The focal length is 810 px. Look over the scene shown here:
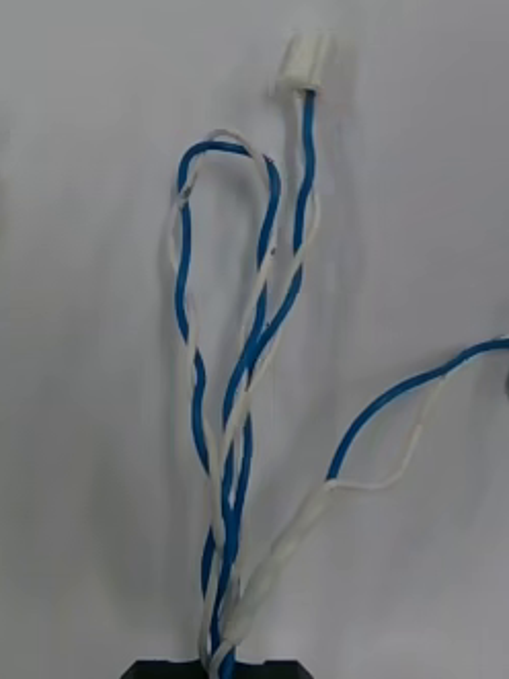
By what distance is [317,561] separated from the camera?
0.117 meters

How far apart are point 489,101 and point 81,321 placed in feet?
0.198

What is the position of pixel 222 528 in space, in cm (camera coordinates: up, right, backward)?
(-2.6, -0.5, -11.6)

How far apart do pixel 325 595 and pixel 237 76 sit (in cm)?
7.3

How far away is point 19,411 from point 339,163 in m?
0.055

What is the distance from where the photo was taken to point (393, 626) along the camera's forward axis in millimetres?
120

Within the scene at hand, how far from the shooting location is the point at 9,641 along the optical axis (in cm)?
11.9

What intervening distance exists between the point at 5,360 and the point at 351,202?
0.051 metres

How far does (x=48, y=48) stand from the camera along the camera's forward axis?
0.326ft

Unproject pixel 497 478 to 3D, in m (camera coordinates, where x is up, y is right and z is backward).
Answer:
(-0.019, 0.034, -0.115)

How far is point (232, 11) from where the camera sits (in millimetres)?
99

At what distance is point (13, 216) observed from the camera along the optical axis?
104mm

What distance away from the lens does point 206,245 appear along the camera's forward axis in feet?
0.348

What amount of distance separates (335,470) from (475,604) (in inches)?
1.14

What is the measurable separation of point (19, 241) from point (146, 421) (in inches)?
1.18

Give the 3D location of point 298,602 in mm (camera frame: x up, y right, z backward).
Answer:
(-38, 6, -119)

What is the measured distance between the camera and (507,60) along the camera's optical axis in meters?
0.101

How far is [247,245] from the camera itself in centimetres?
10.6
